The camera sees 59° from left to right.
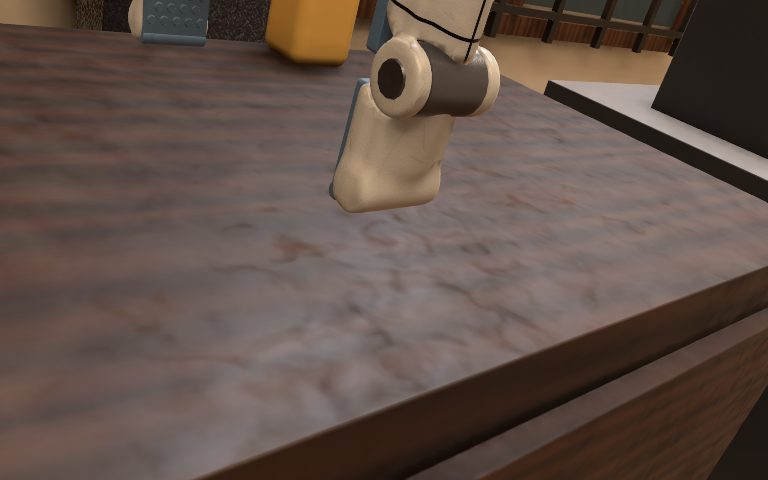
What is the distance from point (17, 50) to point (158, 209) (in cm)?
29.9

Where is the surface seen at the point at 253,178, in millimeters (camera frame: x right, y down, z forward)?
(-93, -44, 486)

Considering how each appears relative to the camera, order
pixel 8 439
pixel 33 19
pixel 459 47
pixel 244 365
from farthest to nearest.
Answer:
pixel 33 19, pixel 244 365, pixel 8 439, pixel 459 47

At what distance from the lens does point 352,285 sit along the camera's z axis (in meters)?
0.393

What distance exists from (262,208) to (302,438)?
20.4 cm

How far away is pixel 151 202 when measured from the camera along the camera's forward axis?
0.419 meters

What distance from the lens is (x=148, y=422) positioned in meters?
0.266

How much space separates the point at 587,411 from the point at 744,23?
0.785m

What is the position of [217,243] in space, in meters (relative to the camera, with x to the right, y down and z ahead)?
(-0.097, 0.002, 0.396)

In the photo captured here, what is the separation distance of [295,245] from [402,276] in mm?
68

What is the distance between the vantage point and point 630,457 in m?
0.523

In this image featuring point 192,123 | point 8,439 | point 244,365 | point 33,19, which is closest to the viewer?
point 8,439

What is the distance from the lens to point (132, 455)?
9.86 inches

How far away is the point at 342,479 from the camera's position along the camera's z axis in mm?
314

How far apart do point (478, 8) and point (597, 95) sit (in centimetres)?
101.5

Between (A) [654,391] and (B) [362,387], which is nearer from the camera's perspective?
(B) [362,387]

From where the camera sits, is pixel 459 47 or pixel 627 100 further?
pixel 627 100

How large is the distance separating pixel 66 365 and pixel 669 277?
41.9 centimetres

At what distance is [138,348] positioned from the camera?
0.301 metres

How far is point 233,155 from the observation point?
0.513m

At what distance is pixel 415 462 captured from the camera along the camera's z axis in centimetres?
35.2

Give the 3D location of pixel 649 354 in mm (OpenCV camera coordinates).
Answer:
(197, 85, 506)

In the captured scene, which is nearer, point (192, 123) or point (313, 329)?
point (313, 329)
